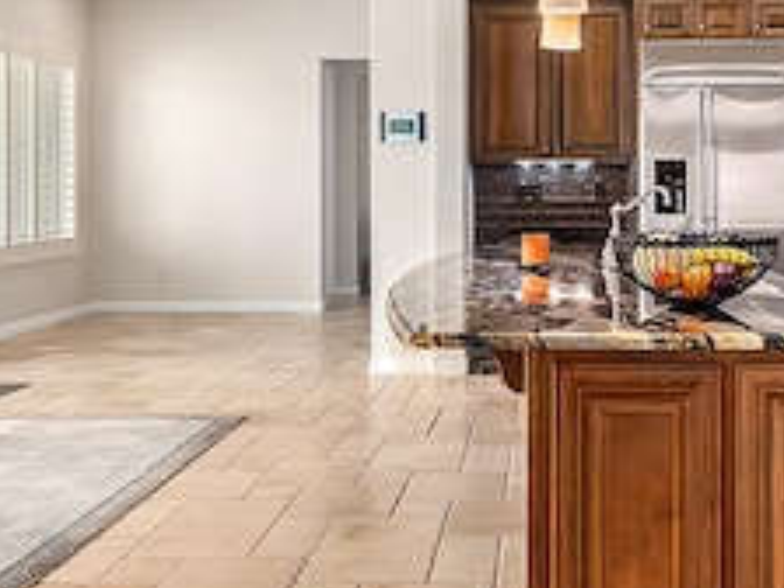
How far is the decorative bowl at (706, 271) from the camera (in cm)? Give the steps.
Edges: (619, 263), (774, 263)
Physical size ~ 33.2 cm
Apparent size = 774 - 619 = 155 px
Focal length ~ 1230 px
Depth = focal length * physical size / apparent size = 1230 * 33.2 / 155 = 263.5 cm
